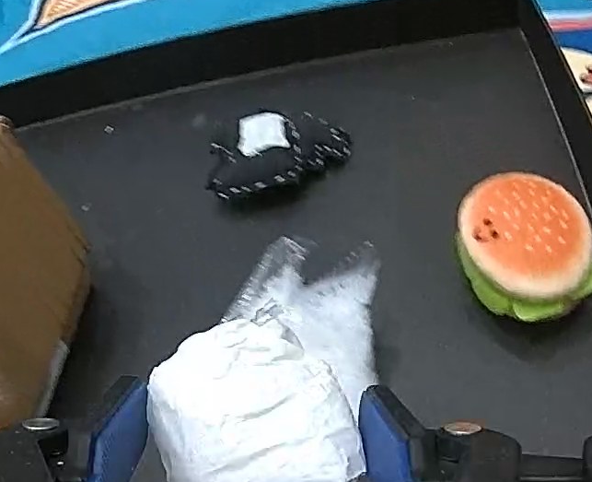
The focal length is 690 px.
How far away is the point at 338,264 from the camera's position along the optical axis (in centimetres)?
28.5

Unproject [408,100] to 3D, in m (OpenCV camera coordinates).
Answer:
(0.057, -0.070, 0.337)

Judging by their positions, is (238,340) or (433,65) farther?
(433,65)

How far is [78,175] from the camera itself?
36.2 centimetres

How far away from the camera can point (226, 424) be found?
0.403 feet

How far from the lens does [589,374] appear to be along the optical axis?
0.229 meters

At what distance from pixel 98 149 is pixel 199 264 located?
117mm

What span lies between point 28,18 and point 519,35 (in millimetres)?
406

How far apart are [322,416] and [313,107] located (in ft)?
0.815

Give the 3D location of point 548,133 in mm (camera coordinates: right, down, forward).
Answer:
(119, -50, 304)

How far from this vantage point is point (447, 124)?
1.054 feet

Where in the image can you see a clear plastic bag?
(323,291)

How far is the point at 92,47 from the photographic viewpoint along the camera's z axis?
471 mm

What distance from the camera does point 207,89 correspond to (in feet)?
1.257

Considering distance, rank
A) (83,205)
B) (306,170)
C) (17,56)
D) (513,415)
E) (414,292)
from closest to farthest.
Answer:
1. (513,415)
2. (414,292)
3. (306,170)
4. (83,205)
5. (17,56)

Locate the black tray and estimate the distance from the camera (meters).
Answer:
(420, 102), 0.335 meters

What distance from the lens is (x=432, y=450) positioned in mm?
97

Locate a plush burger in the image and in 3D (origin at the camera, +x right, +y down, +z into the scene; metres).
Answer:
[526, 245], at (0.081, 0.002, 0.232)

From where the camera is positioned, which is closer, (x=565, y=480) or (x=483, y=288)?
(x=565, y=480)

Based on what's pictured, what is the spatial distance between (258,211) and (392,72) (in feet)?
0.363
